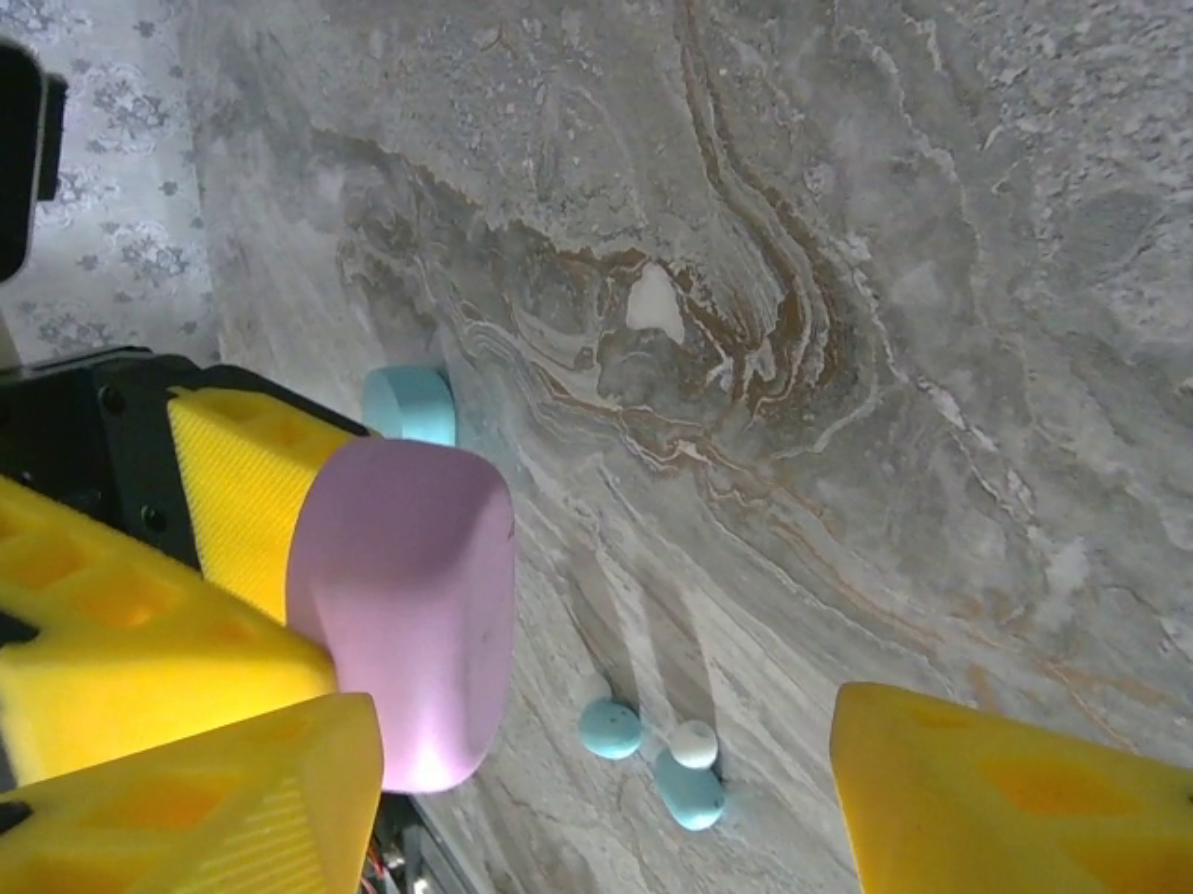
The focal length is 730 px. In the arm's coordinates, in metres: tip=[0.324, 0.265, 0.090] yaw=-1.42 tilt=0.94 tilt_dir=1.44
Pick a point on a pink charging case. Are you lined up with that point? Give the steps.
Pink charging case: at (399, 572)
Going straight down, the gripper lands at: (920, 579)
Error right in the picture ≈ -0.025 m
Error up in the picture ≈ 0.017 m
Picture right, in the arm's axes = (cos(yaw), sin(yaw)) = (cos(-1.42), sin(-1.42)) = (0.150, -0.989)
Picture up, in the arm's axes = (-sin(yaw), cos(yaw)) = (0.989, 0.150)
Move = error right × picture right + error up × picture up = -0.025 × (0.150, -0.989) + 0.017 × (0.989, 0.150) = (0.013, 0.027) m
Target = tip + move = (0.324, 0.265) + (0.013, 0.027) = (0.337, 0.292) m
Distance to move = √(0.013² + 0.027²) = 0.030 m
Lined up (within 0.02 m)? 0.030 ≥ 0.02, so no
